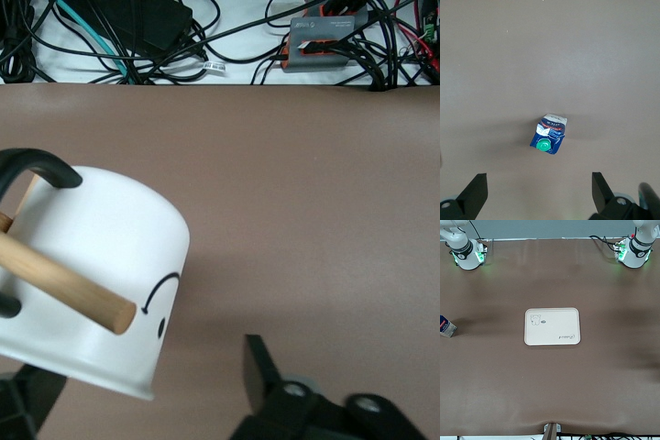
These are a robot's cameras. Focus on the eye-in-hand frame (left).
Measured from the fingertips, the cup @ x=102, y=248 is 6.2 cm away.
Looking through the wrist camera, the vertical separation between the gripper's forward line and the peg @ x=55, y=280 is 5.1 cm up.
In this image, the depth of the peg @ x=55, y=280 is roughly 10.3 cm.
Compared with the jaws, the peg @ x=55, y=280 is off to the left.
